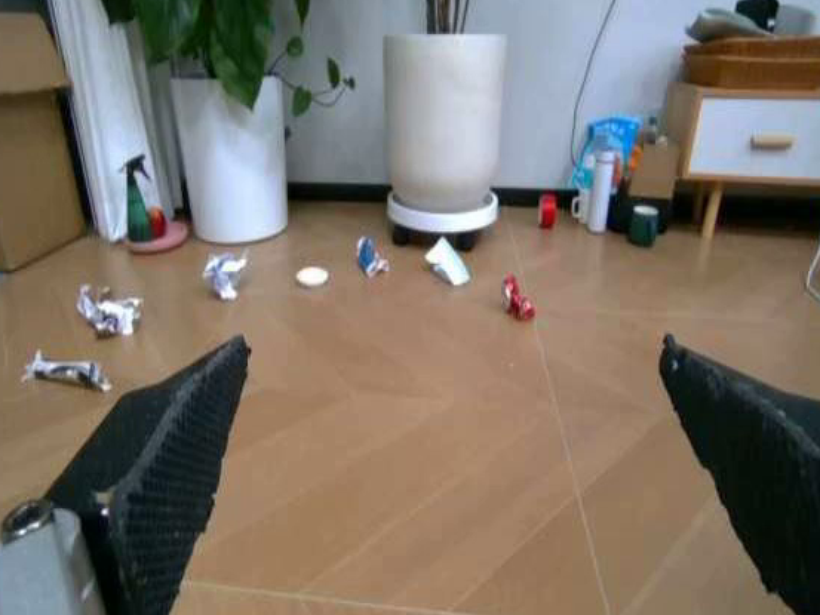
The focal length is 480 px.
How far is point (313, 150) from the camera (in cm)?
208.5
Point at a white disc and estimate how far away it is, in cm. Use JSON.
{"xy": [312, 276], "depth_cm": 142.2}
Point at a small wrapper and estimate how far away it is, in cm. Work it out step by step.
Position in the image: (111, 316)
Edge pixels: (77, 308), (139, 317)
Apparent span = √((139 - 77)² + (317 - 308)²) = 63 px
Physical span ≈ 16.0 cm
Distance from the camera = focal length × physical span / apparent span = 480 × 16.0 / 63 = 121.9 cm
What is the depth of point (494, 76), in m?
1.476
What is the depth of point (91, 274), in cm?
147.6
